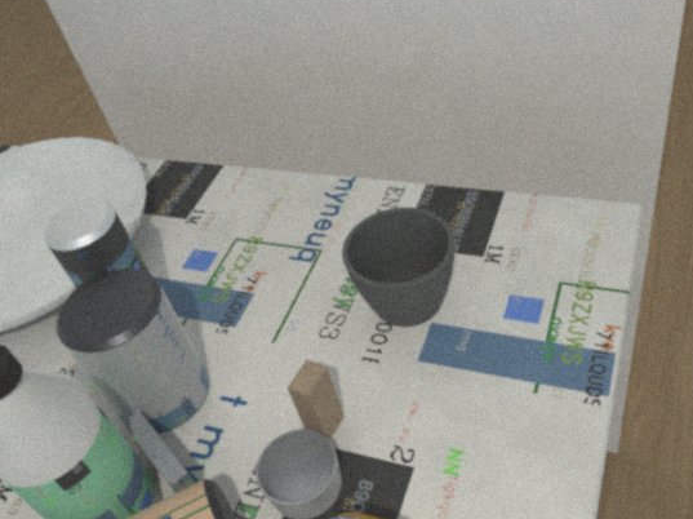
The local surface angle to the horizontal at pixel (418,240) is 77 deg.
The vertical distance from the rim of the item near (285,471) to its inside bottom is 2.3 cm.
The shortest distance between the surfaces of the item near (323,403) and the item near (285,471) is 0.5 cm.
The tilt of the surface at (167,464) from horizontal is 0 deg.
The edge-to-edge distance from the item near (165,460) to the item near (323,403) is 8.1 cm.
